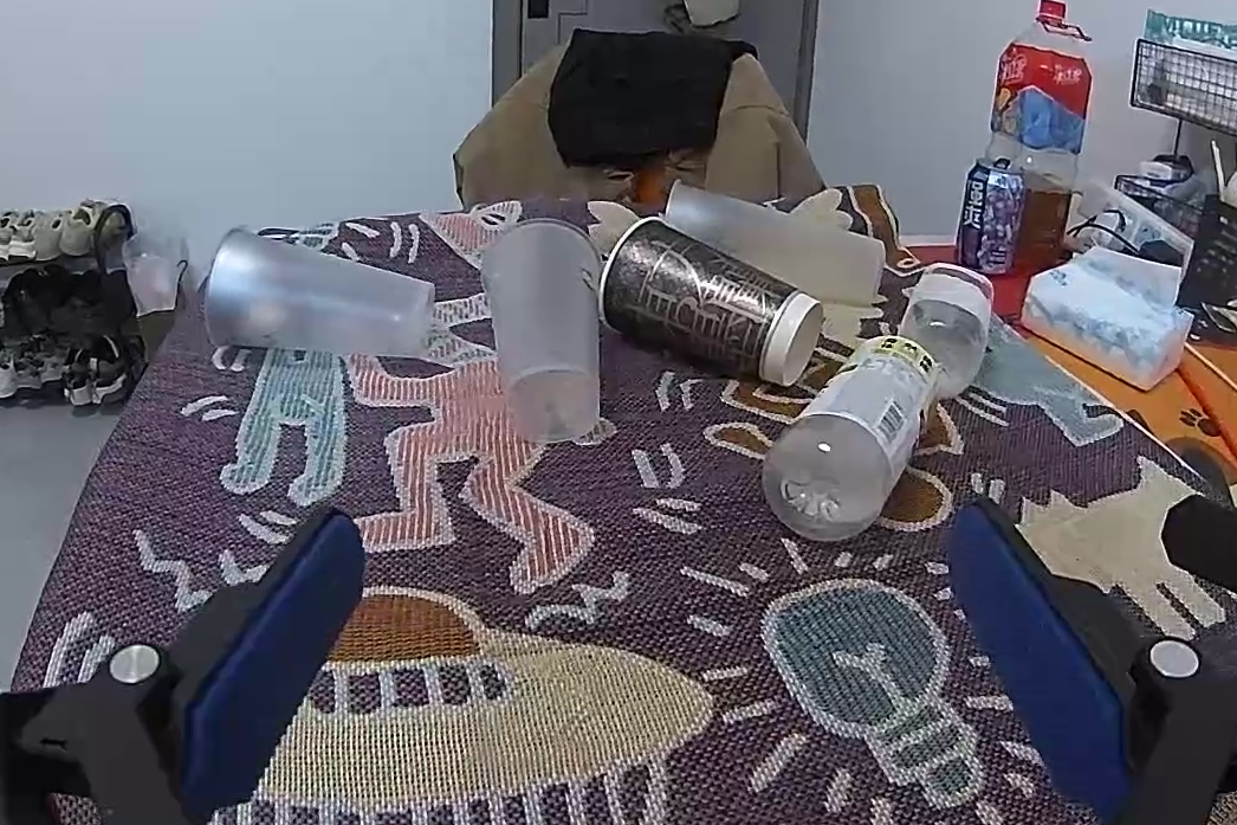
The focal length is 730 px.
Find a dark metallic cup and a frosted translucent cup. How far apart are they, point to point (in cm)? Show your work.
Dark metallic cup: at (684, 296), depth ≈ 47.8 cm
Frosted translucent cup: at (538, 275), depth ≈ 46.5 cm
Gap in the image plane ≈ 9.5 cm
Depth gap = 47.8 − 46.5 = 1.3 cm
Distance = √(gap in the image plane² + depth gap²) = √(9.5² + 1.3²) = 9.6 cm
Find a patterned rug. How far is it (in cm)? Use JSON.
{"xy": [638, 781], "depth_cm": 22.4}
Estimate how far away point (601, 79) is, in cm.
115.7
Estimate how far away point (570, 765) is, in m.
0.228
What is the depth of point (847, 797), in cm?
21.7
